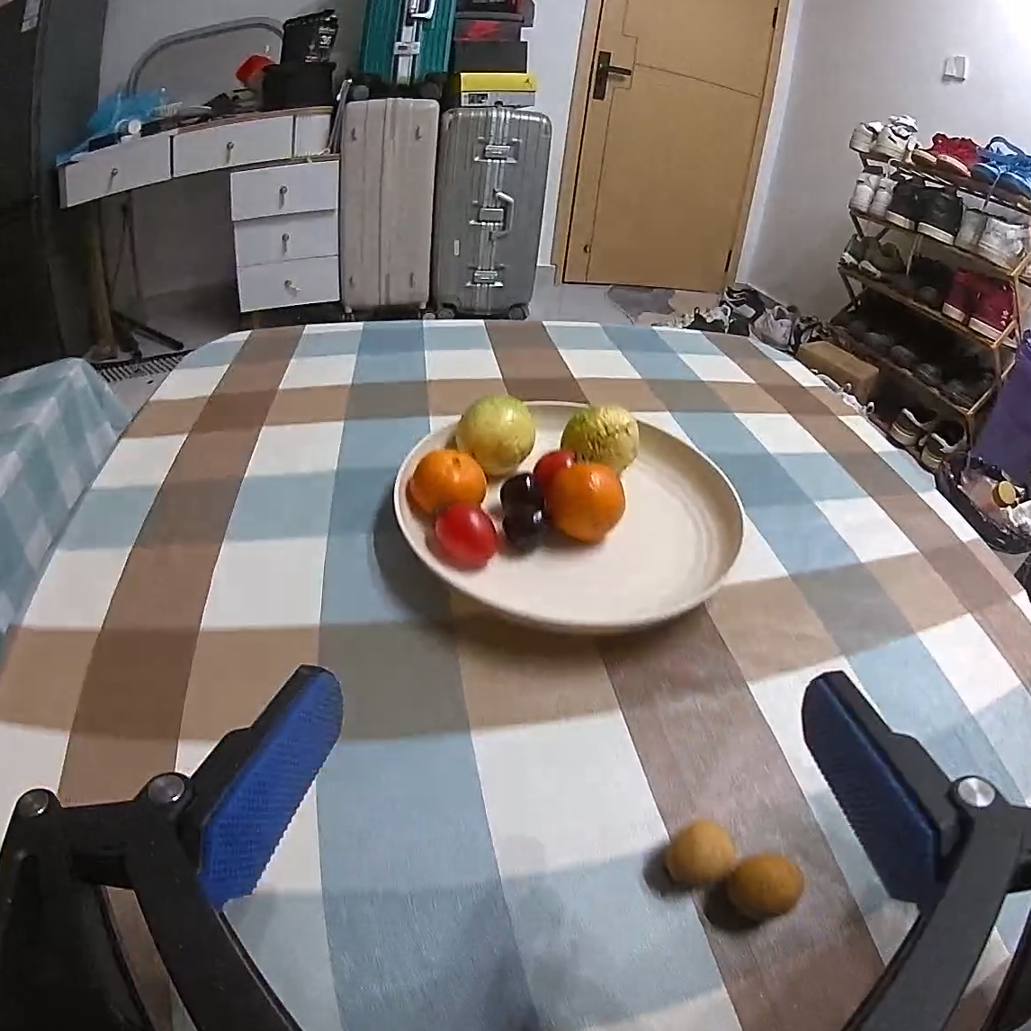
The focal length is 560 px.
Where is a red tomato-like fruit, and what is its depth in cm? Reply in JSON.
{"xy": [468, 542], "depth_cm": 27.6}
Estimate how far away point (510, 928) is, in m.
0.153
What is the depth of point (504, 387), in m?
0.465
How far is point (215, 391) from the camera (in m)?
0.412
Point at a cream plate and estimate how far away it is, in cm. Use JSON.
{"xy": [673, 545], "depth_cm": 32.3}
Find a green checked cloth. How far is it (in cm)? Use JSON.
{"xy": [452, 915], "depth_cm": 15.4}
